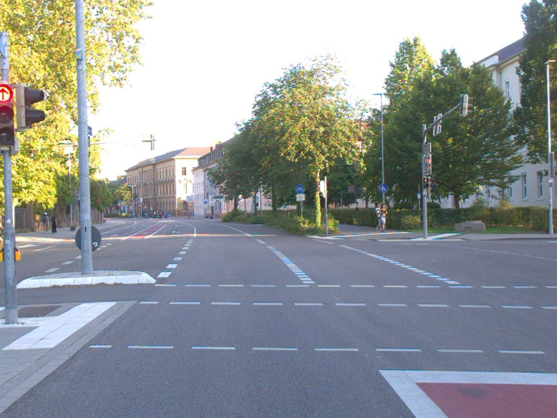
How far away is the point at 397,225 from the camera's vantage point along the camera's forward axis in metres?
46.8

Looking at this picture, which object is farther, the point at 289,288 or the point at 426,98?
the point at 426,98

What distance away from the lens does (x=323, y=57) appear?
4388cm

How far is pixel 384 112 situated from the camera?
55.6 m

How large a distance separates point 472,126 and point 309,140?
34.6 feet

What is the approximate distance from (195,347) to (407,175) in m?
41.0

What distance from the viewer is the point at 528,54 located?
1699 inches

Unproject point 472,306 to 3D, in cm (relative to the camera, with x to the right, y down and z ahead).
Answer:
(322, 154, 1203)

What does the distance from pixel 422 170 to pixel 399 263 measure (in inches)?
1004

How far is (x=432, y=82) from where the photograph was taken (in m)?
49.6

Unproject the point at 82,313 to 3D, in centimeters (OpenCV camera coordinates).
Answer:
(-295, 150, 1061)

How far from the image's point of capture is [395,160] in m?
47.2

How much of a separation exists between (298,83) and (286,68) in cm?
631

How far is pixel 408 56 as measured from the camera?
182 ft

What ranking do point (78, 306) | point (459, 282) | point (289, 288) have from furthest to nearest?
point (459, 282), point (289, 288), point (78, 306)

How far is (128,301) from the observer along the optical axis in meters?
11.9

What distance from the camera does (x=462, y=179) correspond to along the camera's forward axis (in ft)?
149

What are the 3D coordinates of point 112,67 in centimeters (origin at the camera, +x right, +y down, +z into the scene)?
(-986, -798, 4208)

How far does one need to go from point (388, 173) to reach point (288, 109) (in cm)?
887

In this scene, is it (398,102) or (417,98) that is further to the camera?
(398,102)

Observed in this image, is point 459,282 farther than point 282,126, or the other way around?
point 282,126

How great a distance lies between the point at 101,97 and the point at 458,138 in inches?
854

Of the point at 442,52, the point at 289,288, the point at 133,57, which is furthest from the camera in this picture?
the point at 442,52
